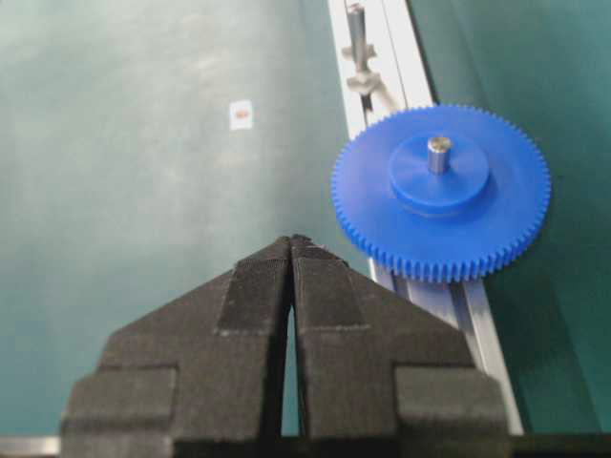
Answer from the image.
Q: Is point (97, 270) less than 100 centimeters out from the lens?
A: yes
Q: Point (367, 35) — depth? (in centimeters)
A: around 46 centimeters
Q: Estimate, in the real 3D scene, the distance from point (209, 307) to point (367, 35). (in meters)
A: around 0.40 meters
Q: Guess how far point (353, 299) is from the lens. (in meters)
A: around 0.11 meters
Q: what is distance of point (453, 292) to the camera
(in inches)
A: around 13 inches
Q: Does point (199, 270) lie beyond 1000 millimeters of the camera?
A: no
